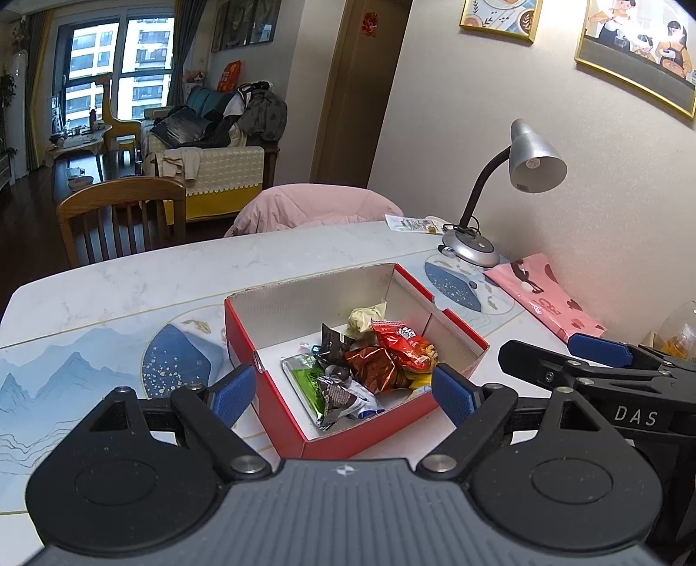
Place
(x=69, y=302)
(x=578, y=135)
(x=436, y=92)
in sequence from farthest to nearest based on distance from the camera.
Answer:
1. (x=436, y=92)
2. (x=578, y=135)
3. (x=69, y=302)

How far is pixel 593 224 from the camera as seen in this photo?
69.3 cm

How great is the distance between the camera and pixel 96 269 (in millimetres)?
504

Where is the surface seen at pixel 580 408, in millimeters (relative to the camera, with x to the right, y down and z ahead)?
(68, 34, 72)

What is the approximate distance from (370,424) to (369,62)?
8.409ft

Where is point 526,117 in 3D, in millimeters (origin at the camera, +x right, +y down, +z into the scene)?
(550, -523, 770)

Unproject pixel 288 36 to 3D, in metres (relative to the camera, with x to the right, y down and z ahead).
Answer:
(-0.382, -1.729, 1.698)

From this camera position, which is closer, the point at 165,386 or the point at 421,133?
the point at 165,386

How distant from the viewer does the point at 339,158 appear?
2.425 meters

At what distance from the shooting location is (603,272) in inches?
27.33

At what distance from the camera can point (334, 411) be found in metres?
0.332

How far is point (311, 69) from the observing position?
5.993 feet

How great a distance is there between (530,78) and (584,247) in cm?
53.2

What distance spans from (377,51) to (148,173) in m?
1.949

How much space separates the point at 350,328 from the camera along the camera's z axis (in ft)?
1.614

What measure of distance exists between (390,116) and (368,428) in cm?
126.8

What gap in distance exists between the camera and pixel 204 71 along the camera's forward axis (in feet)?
11.115

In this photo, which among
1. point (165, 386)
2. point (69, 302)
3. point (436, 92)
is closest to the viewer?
point (165, 386)

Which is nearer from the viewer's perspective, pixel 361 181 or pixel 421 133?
pixel 421 133

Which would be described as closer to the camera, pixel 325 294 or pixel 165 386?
pixel 165 386

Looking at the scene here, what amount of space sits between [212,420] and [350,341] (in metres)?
0.397

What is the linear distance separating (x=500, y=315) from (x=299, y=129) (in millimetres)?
1961

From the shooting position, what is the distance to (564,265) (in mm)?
795
